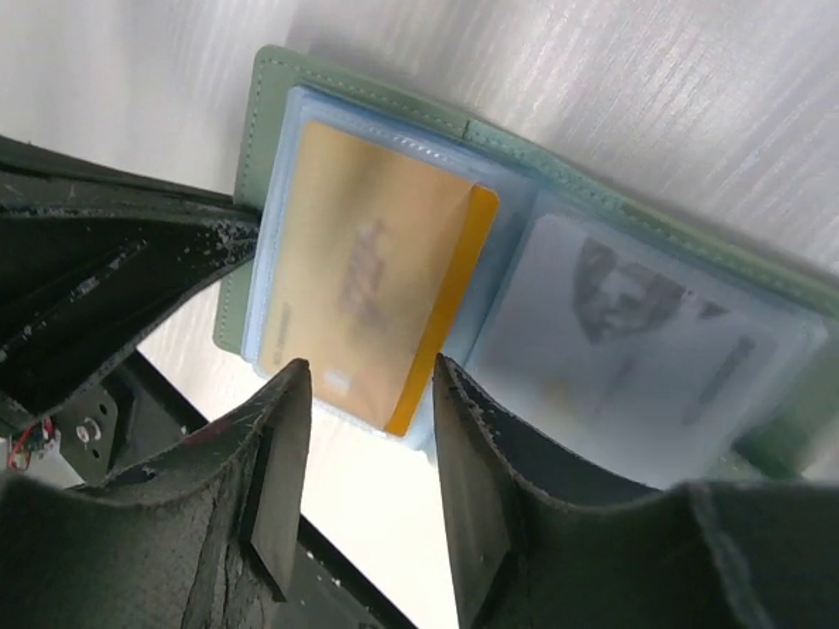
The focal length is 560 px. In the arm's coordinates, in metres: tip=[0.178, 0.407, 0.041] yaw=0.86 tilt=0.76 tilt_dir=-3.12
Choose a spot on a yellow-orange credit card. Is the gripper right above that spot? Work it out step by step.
Yellow-orange credit card: pixel (359, 276)
Spot straight below the gripper: (400, 350)
Offset right in the picture: about -0.012 m
Offset up in the picture: about 0.021 m
Picture right, in the arm's axes = (cos(yaw), sin(yaw)) = (cos(0.86), sin(0.86)) = (0.652, 0.758)
Picture up, in the arm's axes = (-sin(yaw), cos(yaw)) = (-0.758, 0.652)
Move = offset right * picture right + offset up * picture up = -0.012 * (0.652, 0.758) + 0.021 * (-0.758, 0.652) = (-0.024, 0.005) m
Goal = tip + move = (0.178, 0.407) + (-0.024, 0.005) = (0.154, 0.412) m
Distance to move = sqrt((-0.024)^2 + 0.005^2) = 0.025 m
Lined up (within 0.02 m)? 0.025 >= 0.02, so no
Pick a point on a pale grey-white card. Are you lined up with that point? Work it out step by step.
Pale grey-white card: pixel (643, 334)
Spot straight below the gripper: (400, 350)
Offset right in the picture: about 0.062 m
Offset up in the picture: about 0.018 m
Picture right, in the arm's axes = (cos(yaw), sin(yaw)) = (cos(0.86), sin(0.86)) = (0.652, 0.758)
Picture up, in the arm's axes = (-sin(yaw), cos(yaw)) = (-0.758, 0.652)
Move = offset right * picture right + offset up * picture up = 0.062 * (0.652, 0.758) + 0.018 * (-0.758, 0.652) = (0.027, 0.059) m
Goal = tip + move = (0.178, 0.407) + (0.027, 0.059) = (0.205, 0.466) m
Distance to move = sqrt(0.027^2 + 0.059^2) = 0.065 m
Lined up (within 0.02 m)? 0.065 >= 0.02, so no
